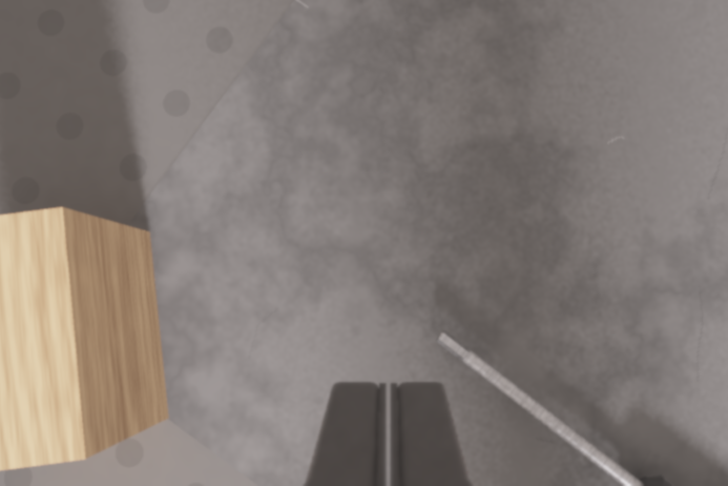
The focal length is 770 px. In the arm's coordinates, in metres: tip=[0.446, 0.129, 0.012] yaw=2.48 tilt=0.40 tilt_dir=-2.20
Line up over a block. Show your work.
Block: pixel (50, 339)
Spot straight below the gripper: (393, 364)
Error right in the picture ~ -0.079 m
Error up in the picture ~ 0.011 m
Picture right, in the arm's axes = (cos(yaw), sin(yaw)) = (cos(2.48), sin(2.48)) = (-0.789, 0.614)
Picture up, in the arm's axes = (-sin(yaw), cos(yaw)) = (-0.614, -0.789)
Move = error right * picture right + error up * picture up = -0.079 * (-0.789, 0.614) + 0.011 * (-0.614, -0.789) = (0.056, -0.057) m
Target = tip + move = (0.446, 0.129) + (0.056, -0.057) = (0.502, 0.072) m
Distance to move = sqrt(0.056**2 + (-0.057)**2) = 0.080 m
Lined up to begin with (within 0.02 m)? 0.080 >= 0.02, so no
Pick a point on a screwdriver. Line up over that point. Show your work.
Screwdriver: pixel (545, 416)
Spot straight below the gripper: (393, 364)
Error right in the picture ~ 0.046 m
Error up in the picture ~ -0.015 m
Picture right, in the arm's axes = (cos(yaw), sin(yaw)) = (cos(2.48), sin(2.48)) = (-0.789, 0.614)
Picture up, in the arm's axes = (-sin(yaw), cos(yaw)) = (-0.614, -0.789)
Move = error right * picture right + error up * picture up = 0.046 * (-0.789, 0.614) + (-0.015) * (-0.614, -0.789) = (-0.027, 0.040) m
Target = tip + move = (0.446, 0.129) + (-0.027, 0.040) = (0.419, 0.169) m
Distance to move = sqrt((-0.027)**2 + 0.040**2) = 0.048 m
Lined up to begin with (within 0.02 m)? 0.048 >= 0.02, so no
